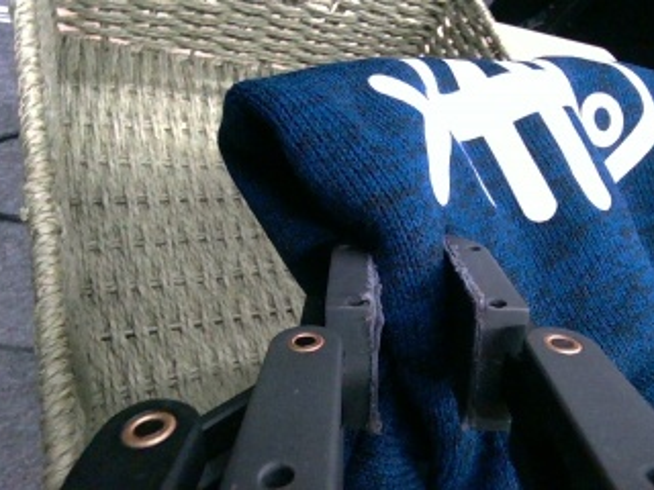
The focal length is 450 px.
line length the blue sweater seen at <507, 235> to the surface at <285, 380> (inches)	3.7
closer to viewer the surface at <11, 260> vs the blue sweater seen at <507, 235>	blue sweater seen at <507, 235>
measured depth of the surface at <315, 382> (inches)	2.4
